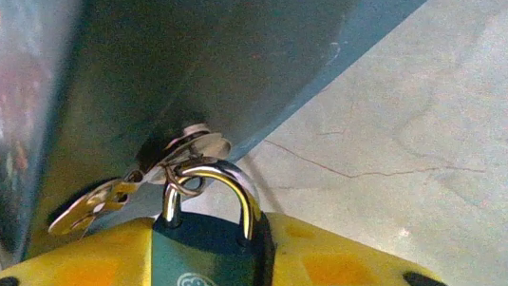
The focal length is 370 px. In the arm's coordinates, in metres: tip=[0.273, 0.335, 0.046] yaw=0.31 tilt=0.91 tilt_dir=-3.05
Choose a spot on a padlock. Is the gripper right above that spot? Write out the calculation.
Padlock: at (209, 263)
Going straight down, the gripper lands at: (297, 188)
Error right in the picture ≈ 0.011 m (as if seen from straight overhead; perspective puts the point's pixel left of the landing spot)
Error up in the picture ≈ 0.003 m
Picture right, in the arm's axes = (cos(yaw), sin(yaw)) = (cos(0.31), sin(0.31)) = (0.952, 0.305)
Picture up, in the arm's axes = (-sin(yaw), cos(yaw)) = (-0.305, 0.952)
Move = error right * picture right + error up * picture up = 0.011 * (0.952, 0.305) + 0.003 * (-0.305, 0.952) = (0.010, 0.006) m
Target = tip + move = (0.273, 0.335) + (0.010, 0.006) = (0.283, 0.341) m
Distance to move = sqrt(0.010^2 + 0.006^2) = 0.012 m
Lined up (within 0.02 m)? 0.012 < 0.02, so yes
